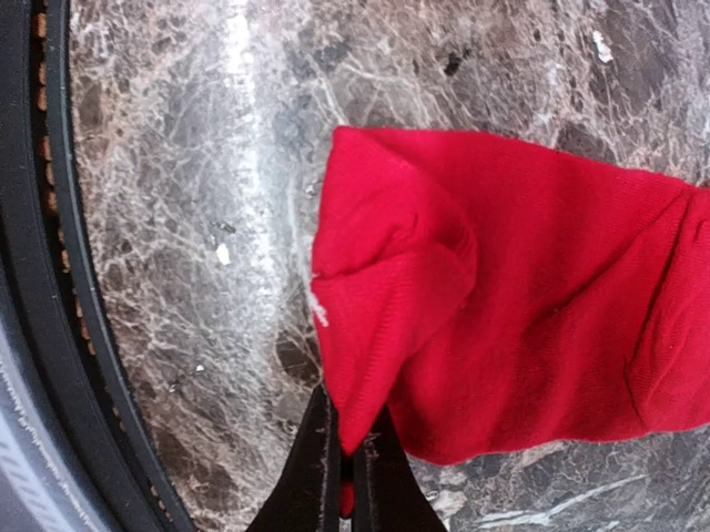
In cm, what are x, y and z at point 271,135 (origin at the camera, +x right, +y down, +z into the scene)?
(-1.6, -2.9, 7.9)

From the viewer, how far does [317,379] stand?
0.310 ft

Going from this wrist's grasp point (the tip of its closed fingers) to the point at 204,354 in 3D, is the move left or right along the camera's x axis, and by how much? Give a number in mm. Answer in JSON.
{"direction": "left", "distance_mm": 38}

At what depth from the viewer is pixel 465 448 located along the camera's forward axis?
8.9cm

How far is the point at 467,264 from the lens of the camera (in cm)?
6.7

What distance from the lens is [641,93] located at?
2.66 inches

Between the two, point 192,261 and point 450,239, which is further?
point 192,261

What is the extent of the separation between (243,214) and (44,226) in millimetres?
68

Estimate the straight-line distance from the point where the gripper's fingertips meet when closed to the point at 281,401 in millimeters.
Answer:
26

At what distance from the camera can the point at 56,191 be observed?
3.38 inches

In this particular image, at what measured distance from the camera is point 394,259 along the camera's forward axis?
0.06 metres

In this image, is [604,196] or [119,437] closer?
[604,196]

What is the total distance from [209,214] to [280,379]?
4.6cm

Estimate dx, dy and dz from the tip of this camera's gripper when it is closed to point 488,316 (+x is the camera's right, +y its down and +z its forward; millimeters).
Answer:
(31, -19, 0)

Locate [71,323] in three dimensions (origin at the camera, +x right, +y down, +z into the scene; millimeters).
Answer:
(-88, 18, 100)

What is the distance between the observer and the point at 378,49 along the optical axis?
7.2 centimetres

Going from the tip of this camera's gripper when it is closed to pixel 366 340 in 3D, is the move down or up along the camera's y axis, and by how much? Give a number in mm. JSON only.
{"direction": "up", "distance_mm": 17}

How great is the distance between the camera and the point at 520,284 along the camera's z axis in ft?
0.26

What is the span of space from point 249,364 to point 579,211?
0.292ft

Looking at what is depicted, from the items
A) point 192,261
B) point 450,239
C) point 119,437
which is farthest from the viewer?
point 119,437

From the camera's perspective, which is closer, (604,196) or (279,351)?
(604,196)

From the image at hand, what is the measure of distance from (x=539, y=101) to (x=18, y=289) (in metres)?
0.16

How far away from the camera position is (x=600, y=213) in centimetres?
7.3

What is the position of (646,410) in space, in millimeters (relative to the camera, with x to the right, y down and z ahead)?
(84, 40, 77)

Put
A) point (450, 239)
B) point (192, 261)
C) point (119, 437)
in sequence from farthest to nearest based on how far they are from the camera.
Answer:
point (119, 437), point (192, 261), point (450, 239)

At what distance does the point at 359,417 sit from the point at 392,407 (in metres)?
0.02

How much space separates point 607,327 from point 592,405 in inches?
0.92
